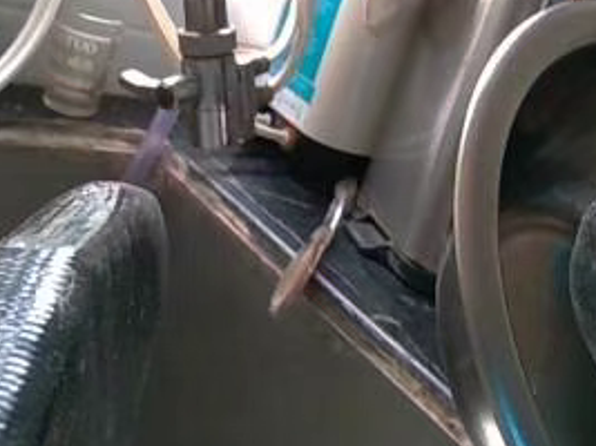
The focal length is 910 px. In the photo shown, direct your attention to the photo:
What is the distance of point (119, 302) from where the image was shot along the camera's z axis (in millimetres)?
83

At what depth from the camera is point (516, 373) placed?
13.5 centimetres

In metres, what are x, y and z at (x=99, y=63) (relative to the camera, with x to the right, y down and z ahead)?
(-0.116, -0.094, 0.517)

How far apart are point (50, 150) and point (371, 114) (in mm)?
182

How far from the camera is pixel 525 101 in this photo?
6.44 inches

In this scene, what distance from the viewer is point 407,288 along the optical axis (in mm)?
441

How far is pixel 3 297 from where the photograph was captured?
2.79 inches

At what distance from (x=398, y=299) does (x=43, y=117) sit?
0.23m

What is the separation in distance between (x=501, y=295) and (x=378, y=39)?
0.36 metres

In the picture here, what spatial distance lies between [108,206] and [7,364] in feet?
0.10

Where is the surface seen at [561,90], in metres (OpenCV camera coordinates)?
(0.054, -0.027, 0.178)

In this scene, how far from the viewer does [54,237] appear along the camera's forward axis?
8.1cm

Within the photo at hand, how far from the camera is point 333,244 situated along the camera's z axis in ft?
1.52

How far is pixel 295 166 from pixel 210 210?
8.8 centimetres

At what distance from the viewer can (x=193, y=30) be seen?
380mm

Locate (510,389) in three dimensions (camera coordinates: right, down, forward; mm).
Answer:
(31, 24, 134)

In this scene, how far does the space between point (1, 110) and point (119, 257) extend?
1.436ft

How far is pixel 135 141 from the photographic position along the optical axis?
1.744ft
